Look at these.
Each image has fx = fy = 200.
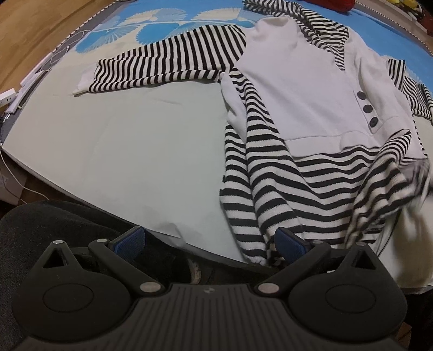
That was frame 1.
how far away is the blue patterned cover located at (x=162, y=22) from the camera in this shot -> 0.500 m
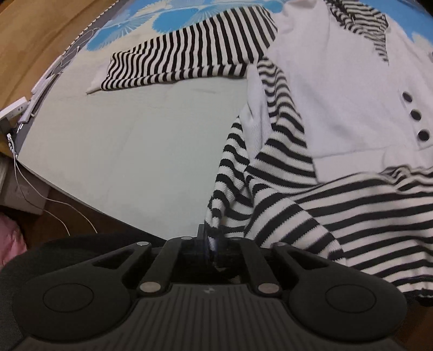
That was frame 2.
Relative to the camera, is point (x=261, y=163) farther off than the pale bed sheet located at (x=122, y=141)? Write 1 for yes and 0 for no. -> 0
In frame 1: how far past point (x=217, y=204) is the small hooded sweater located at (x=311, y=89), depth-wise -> 0.058 m
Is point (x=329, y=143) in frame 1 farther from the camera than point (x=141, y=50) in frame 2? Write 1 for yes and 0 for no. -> 0
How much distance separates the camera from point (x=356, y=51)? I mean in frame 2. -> 0.243 m
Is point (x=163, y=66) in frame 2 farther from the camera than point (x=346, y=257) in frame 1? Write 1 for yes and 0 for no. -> 1
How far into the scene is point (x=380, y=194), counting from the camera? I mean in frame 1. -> 0.183 m
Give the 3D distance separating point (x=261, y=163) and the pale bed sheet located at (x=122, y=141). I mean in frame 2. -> 0.221 m
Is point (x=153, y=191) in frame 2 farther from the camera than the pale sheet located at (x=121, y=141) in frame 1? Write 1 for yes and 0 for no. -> 0
